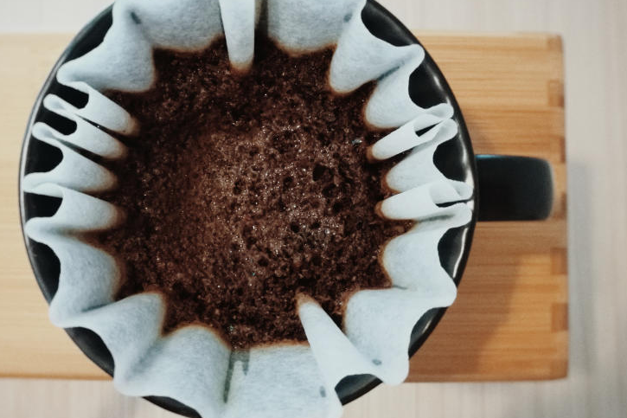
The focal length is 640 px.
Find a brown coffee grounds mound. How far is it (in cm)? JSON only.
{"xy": [247, 193], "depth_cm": 19.1}
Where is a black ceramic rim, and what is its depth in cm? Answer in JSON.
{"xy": [419, 92], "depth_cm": 15.5}
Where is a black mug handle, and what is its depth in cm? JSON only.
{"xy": [514, 188], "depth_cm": 15.5}
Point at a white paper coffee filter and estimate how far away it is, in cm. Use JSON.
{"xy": [199, 349], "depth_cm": 16.6}
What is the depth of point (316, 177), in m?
0.187
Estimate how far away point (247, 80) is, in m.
0.184
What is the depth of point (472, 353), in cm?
20.1
